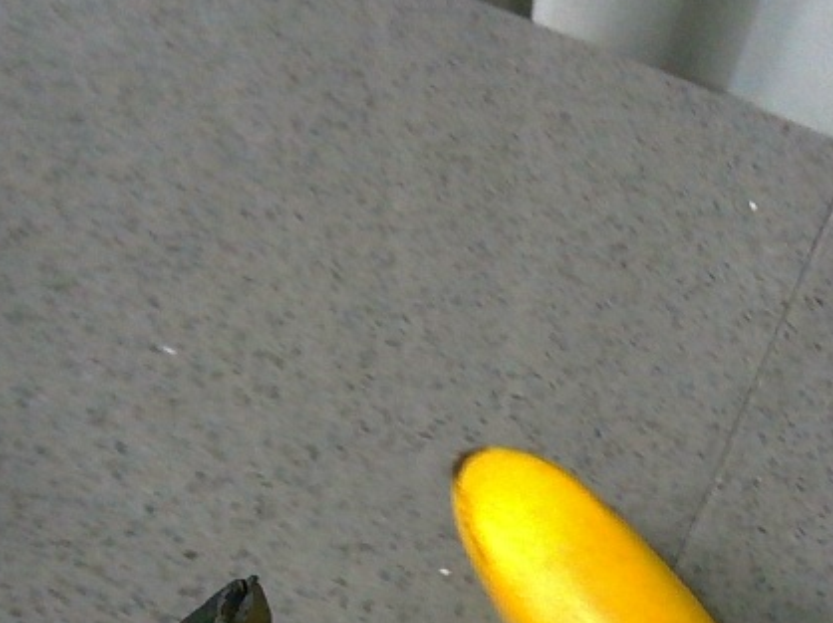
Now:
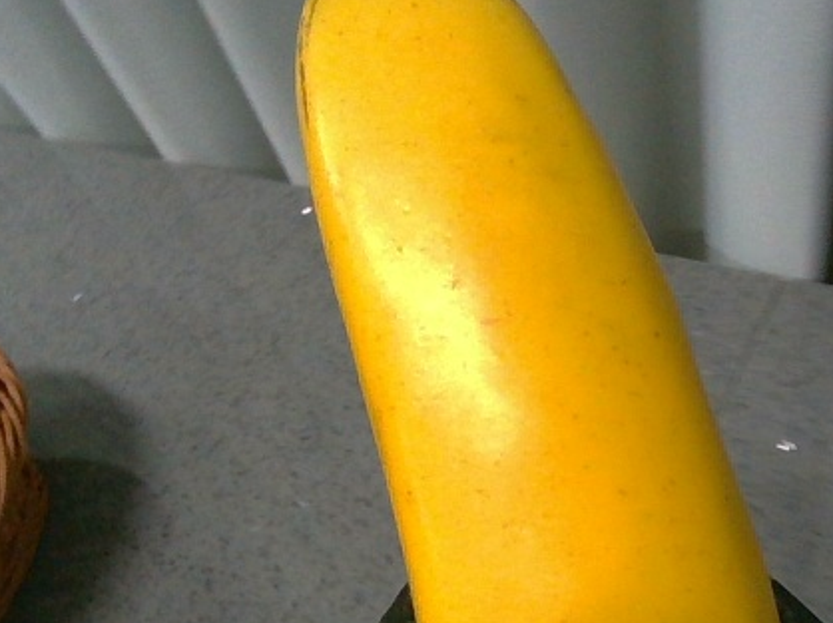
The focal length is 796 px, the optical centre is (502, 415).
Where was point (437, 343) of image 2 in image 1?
moved
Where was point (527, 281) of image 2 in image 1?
moved
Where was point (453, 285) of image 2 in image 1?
moved
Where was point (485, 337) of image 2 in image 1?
moved
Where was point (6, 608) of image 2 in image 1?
out of view
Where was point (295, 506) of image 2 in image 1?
[155, 351]
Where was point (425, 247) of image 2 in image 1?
moved
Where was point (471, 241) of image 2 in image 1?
moved
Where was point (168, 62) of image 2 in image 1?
out of view
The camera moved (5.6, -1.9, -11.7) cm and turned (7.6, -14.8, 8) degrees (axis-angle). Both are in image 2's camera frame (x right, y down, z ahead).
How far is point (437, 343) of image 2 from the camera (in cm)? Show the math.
Same point in image 1: it moved, so can't triangulate
Estimated depth ≈ 7.5 cm
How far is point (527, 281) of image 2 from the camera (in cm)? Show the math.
Same point in image 1: it moved, so can't triangulate
Estimated depth ≈ 7.5 cm
